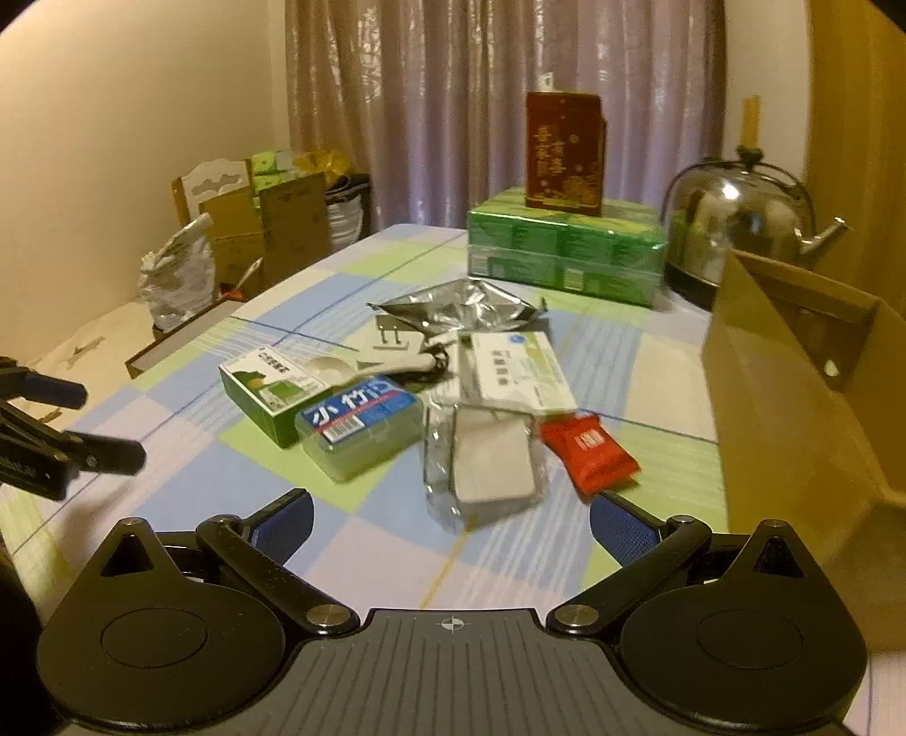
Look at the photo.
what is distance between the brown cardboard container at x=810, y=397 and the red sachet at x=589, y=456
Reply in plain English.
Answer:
About 0.151 m apart.
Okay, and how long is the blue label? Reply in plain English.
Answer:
About 0.073 m, I think.
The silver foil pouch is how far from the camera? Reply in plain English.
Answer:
Estimated at 0.426 m.
